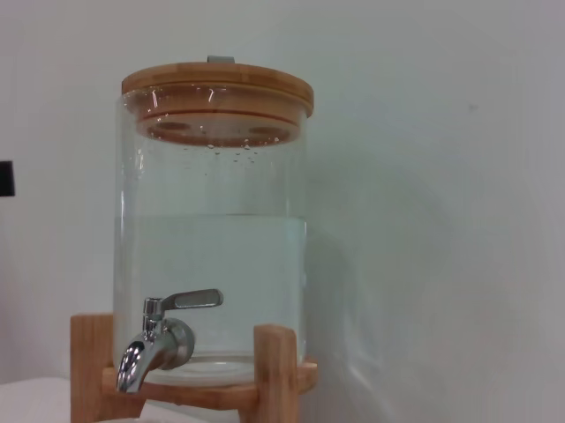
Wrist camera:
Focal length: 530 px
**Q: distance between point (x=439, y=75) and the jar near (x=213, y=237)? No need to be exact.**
Approximately 24 centimeters.

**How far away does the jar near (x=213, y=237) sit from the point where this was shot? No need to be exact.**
Approximately 37 centimeters.

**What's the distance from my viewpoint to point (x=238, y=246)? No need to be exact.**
Approximately 37 centimeters.

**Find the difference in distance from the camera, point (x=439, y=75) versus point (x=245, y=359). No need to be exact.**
Approximately 9 centimeters.

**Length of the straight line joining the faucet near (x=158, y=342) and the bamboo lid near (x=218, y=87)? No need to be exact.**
Approximately 17 centimeters.

